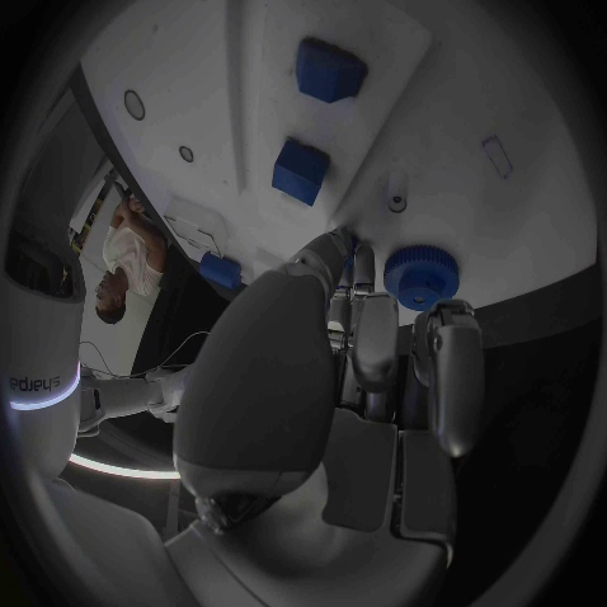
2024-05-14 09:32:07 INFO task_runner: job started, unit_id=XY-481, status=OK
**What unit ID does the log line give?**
XY-481

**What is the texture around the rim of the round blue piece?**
Small ridges, like gear teeth

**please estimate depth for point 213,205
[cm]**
13.8cm.

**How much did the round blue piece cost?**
Can't tell from the photo

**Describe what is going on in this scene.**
A grey robot hand reaches toward a pale work surface that has several blue pieces on it. Part of another robot arm is visible on the left, and a person in a light top is in the background. The view is dim and has a round, fisheye look.

